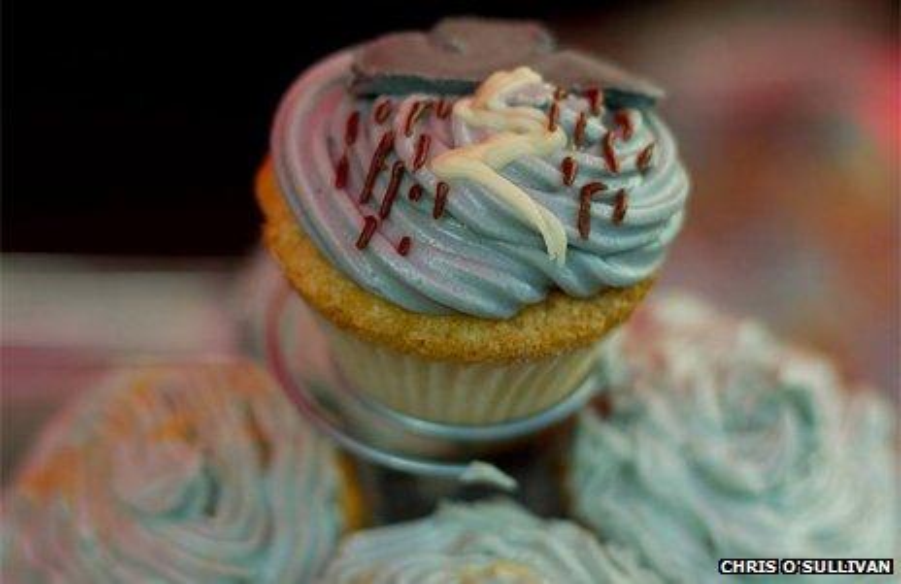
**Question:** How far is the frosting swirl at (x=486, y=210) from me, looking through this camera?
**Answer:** Maybe 255 mm.

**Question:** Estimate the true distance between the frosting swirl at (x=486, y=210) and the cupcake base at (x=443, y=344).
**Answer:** My estimate is 24 mm.

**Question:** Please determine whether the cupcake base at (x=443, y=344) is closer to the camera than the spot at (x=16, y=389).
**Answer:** yes

